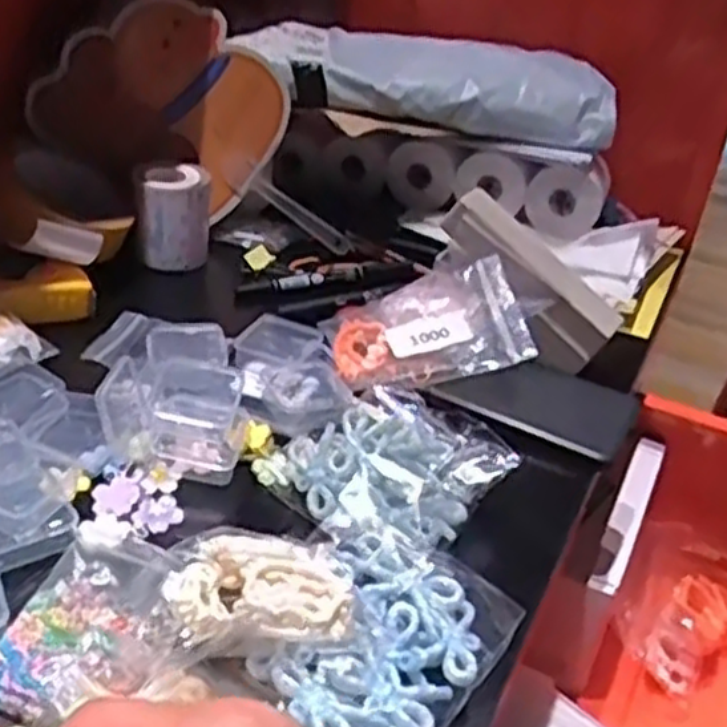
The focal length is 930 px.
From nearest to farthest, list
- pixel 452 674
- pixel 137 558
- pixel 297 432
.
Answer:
pixel 452 674 → pixel 137 558 → pixel 297 432

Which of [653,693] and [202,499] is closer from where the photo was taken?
[202,499]

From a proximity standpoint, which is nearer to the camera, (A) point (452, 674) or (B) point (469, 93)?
(A) point (452, 674)

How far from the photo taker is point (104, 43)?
64.9 centimetres

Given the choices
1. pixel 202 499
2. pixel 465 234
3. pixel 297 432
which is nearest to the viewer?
pixel 202 499

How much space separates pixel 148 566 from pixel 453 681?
146 mm

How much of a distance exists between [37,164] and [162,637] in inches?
16.33

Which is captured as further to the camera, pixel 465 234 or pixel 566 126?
pixel 566 126

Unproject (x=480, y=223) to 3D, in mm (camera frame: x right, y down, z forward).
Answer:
(73, -87, 582)

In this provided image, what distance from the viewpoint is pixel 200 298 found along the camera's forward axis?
2.277ft

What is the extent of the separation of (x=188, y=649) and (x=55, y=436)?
6.48 inches

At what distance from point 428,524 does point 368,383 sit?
120 mm

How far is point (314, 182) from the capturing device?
784mm

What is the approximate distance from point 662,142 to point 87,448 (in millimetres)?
592

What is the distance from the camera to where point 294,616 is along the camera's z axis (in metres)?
0.366

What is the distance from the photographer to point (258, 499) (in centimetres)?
48.0

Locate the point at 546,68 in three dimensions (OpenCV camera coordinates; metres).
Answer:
(0.139, -0.224, 0.714)

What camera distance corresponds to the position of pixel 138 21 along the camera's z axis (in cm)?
64.1

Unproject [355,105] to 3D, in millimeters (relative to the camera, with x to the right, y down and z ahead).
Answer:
(-6, -186, 678)

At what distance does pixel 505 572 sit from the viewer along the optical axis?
0.494m

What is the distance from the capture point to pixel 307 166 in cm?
78.2

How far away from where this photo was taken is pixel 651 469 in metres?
0.647

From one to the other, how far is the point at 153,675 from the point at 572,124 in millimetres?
505
